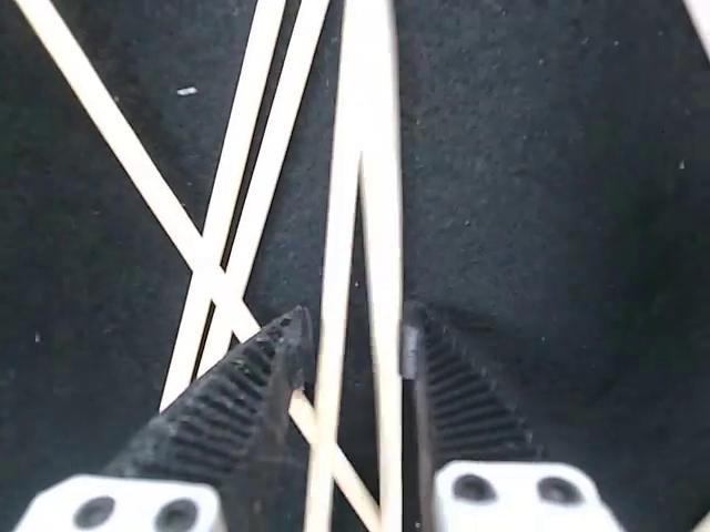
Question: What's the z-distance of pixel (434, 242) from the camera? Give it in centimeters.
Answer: 12.6 centimeters.

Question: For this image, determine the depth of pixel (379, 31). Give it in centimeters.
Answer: 11.5 centimeters.

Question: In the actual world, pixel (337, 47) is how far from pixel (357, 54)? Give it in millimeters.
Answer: 5 millimeters.

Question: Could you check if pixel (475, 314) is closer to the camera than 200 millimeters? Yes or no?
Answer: Yes.

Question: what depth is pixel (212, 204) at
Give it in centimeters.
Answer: 12.1 centimeters.

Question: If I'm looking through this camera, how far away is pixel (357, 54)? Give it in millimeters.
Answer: 116 millimeters.

